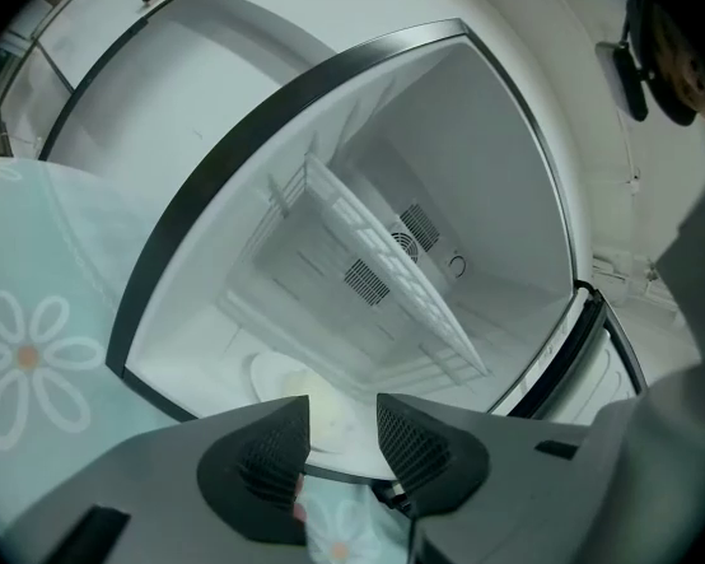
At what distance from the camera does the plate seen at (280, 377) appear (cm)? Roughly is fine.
21 cm.

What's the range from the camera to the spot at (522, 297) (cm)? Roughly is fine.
Depth: 27 cm.

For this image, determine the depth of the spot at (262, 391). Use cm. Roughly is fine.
The camera is 17 cm from the spot at (262, 391).

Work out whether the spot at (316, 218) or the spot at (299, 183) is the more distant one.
The more distant is the spot at (316, 218).

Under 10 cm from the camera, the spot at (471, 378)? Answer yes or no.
no

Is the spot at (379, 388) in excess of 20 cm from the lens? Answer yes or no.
yes

